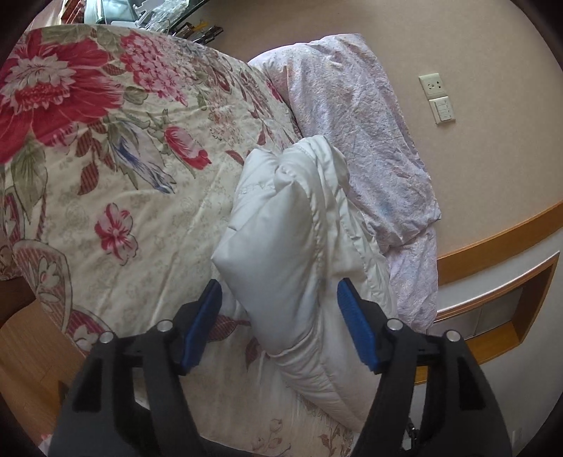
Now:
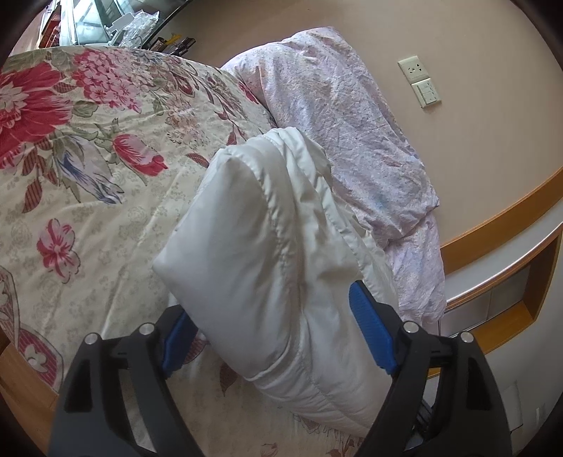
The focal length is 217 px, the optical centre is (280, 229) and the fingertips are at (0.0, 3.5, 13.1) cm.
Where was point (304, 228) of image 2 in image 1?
[328, 235]
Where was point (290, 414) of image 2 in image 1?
[294, 393]
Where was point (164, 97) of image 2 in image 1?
[206, 92]
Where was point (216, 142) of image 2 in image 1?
[249, 141]
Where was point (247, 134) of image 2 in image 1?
[274, 134]
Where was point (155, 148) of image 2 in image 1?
[200, 142]
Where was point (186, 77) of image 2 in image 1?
[223, 73]
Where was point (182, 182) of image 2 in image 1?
[223, 177]
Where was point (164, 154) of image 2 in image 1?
[207, 149]
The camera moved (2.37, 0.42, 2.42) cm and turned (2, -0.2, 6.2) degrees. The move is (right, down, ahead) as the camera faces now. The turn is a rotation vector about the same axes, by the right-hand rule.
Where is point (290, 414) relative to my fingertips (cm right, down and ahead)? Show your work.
Same point in image 1: (294, 393)
Lens distortion: too large to triangulate
Depth by eye ≈ 13.7 cm
Right of the camera ≈ 0.9 cm
Down from the camera ≈ 16.1 cm
Offset = (right, down, depth) - fingertips = (0.9, 16.1, 13.7) - (0.0, 3.5, 13.1) = (0.9, 12.6, 0.6) cm
Between the fingers? no
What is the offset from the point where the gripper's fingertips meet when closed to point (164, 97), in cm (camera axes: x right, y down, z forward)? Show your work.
Same point in image 1: (206, 92)
Lens distortion: too large to triangulate
Depth by eye ≈ 16.2 cm
Right of the camera ≈ -11.5 cm
Down from the camera ≈ -13.1 cm
Offset = (right, down, depth) - fingertips = (-11.5, -13.1, 16.2) - (0.0, 3.5, 13.1) = (-11.5, -16.6, 3.1) cm
Between the fingers? no
